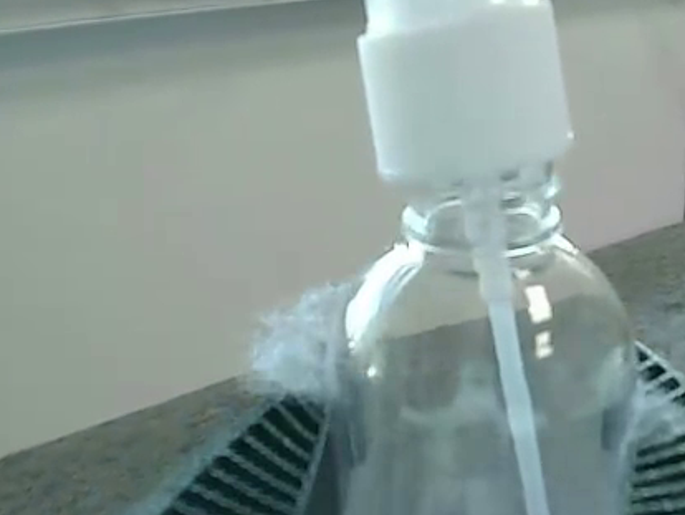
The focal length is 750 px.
Find the real distance, not the image one, between the surface at <330, 211> and the surface at <201, 125>. Give it in centimeters. Reply in plain English.
A string stretched from the surface at <330, 211> to the surface at <201, 125> would measure 11 cm.
Find the real distance, not the image one, between the surface at <68, 85> and the surface at <252, 237>. Give it in centimeters. Reply in plain English.
A string stretched from the surface at <68, 85> to the surface at <252, 237> would measure 14 cm.
Find the real distance, not the image one, between the surface at <149, 426> and the surface at <361, 136>. Give it in centimeters. Reply in plain English.
A string stretched from the surface at <149, 426> to the surface at <361, 136> would measure 24 cm.
